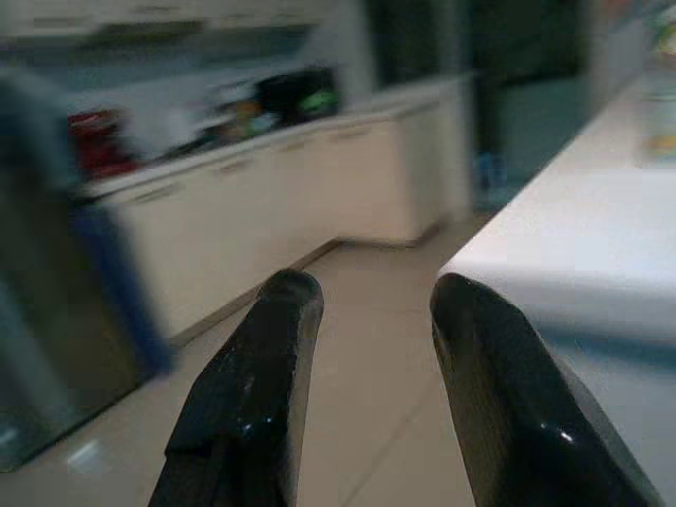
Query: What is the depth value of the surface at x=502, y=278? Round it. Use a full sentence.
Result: In camera coordinates, the surface at x=502, y=278 has a depth of 32cm.
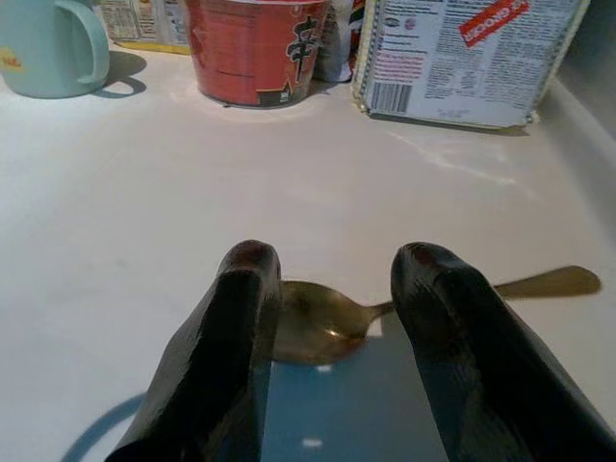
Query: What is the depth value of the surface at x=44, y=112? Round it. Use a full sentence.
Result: In camera coordinates, the surface at x=44, y=112 has a depth of 28cm.
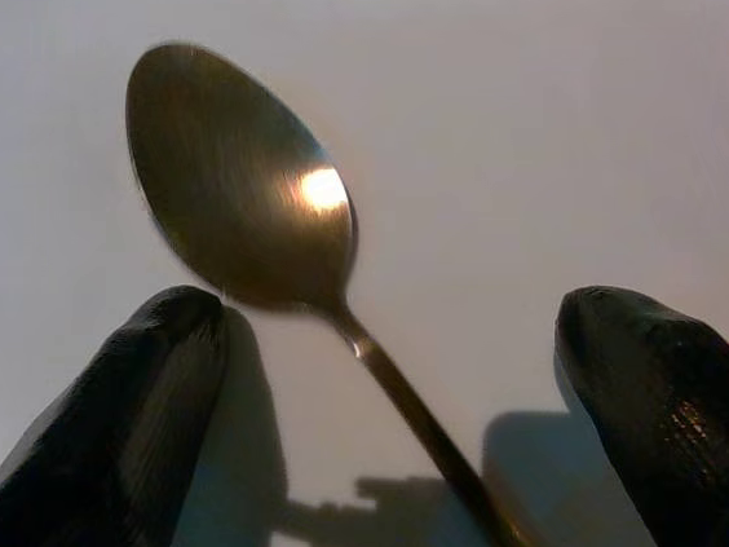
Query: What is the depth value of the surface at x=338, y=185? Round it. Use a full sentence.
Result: In camera coordinates, the surface at x=338, y=185 has a depth of 12cm.
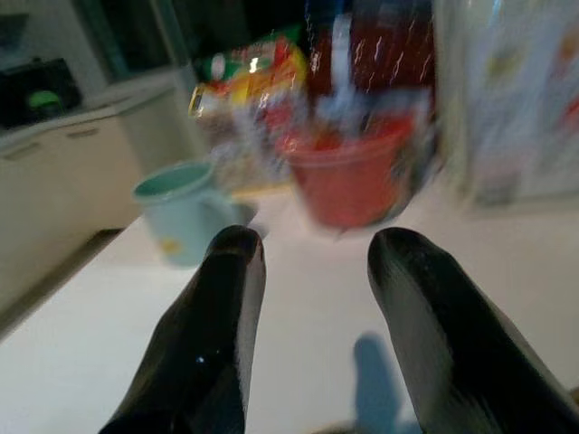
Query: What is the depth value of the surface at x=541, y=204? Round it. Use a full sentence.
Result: In camera coordinates, the surface at x=541, y=204 has a depth of 30cm.
